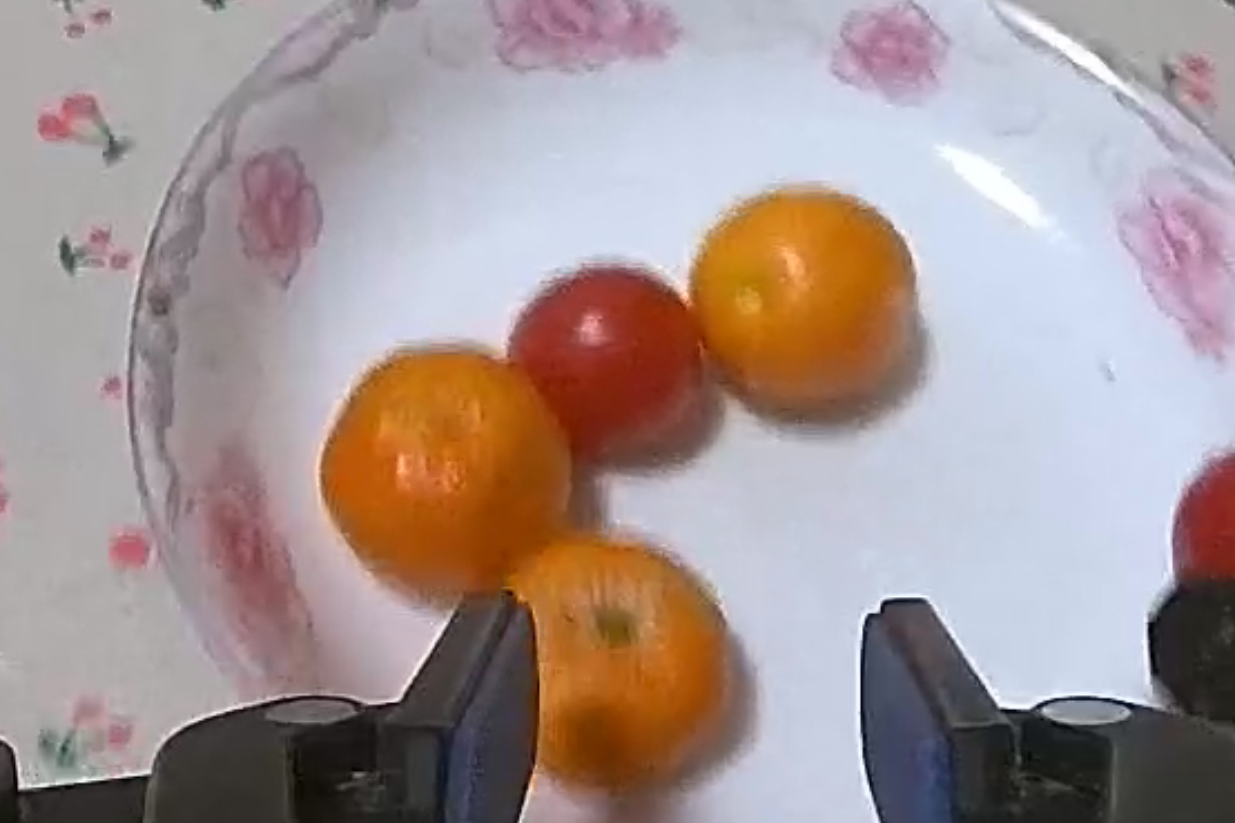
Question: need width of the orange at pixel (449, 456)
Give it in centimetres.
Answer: I'd say 3 centimetres.

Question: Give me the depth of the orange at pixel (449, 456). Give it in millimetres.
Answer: About 215 millimetres from the camera.

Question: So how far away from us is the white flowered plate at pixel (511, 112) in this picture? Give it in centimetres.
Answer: Somewhere near 28 centimetres.

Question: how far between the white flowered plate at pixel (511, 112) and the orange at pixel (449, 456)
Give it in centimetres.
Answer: 8 centimetres

